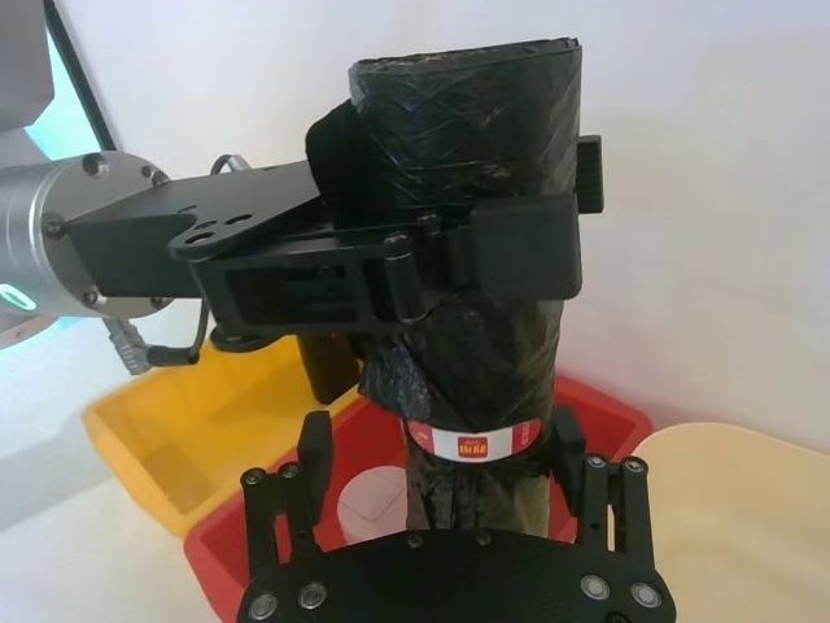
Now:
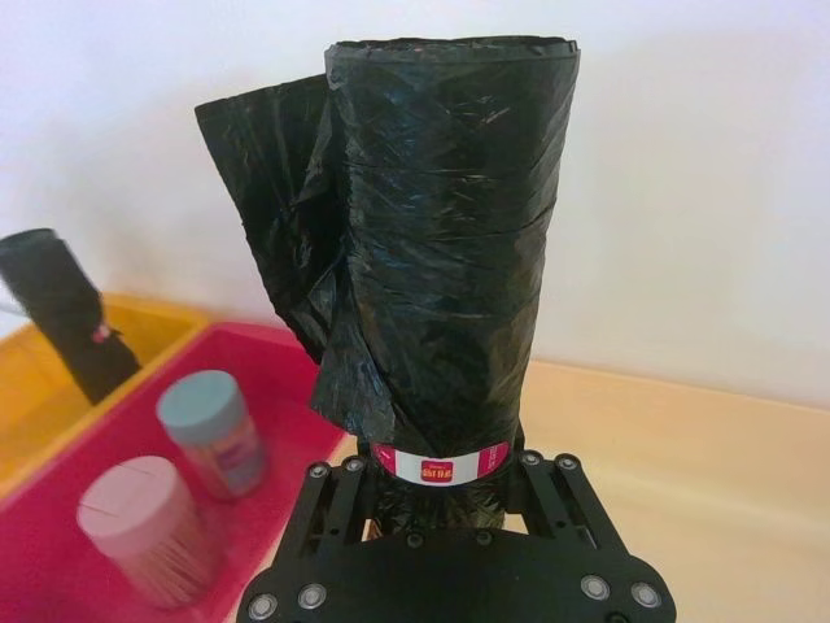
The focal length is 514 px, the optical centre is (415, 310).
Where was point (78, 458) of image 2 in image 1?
hidden
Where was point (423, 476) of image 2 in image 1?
moved
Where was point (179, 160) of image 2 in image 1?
hidden
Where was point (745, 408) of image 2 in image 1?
out of view
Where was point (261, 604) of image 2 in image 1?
on the gripper
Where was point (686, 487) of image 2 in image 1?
out of view
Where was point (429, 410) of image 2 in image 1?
on the gripper
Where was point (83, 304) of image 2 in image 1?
hidden
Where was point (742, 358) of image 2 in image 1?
out of view
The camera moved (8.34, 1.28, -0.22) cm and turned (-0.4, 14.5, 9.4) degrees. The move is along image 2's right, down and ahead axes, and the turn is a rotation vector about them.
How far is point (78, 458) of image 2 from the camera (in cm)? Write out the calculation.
Same point in image 1: hidden, so can't triangulate
Estimated depth ≈ 32.6 cm
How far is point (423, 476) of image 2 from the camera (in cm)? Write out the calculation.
Same point in image 1: it moved, so can't triangulate
Estimated depth ≈ 13.1 cm
